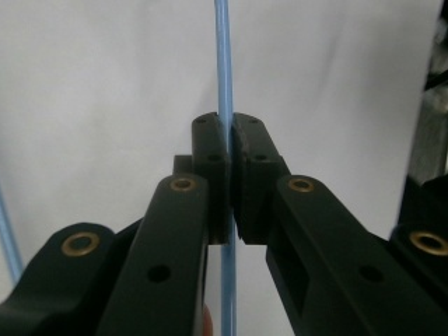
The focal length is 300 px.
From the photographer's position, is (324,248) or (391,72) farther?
(391,72)

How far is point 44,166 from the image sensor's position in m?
0.118

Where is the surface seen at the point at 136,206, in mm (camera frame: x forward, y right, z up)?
(128, -38, -16)

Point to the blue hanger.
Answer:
[223, 84]

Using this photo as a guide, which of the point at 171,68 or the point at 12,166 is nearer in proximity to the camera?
the point at 12,166

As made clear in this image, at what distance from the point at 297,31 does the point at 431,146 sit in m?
1.306

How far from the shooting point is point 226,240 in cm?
9.0

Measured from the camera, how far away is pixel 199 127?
0.349 ft

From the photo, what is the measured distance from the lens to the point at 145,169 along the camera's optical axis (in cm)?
13.3

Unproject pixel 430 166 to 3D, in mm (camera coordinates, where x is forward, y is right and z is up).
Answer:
(1210, 792, 3)

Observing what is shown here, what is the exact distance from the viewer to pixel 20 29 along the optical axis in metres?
0.128

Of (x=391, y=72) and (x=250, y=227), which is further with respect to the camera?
(x=391, y=72)

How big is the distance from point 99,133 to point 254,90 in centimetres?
8.4

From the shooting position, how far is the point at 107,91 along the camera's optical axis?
0.135 meters

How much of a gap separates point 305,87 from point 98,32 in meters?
0.116

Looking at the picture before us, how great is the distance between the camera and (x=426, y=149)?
1.223m

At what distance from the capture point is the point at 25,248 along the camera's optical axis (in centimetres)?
10.9

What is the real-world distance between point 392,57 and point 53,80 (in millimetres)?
213
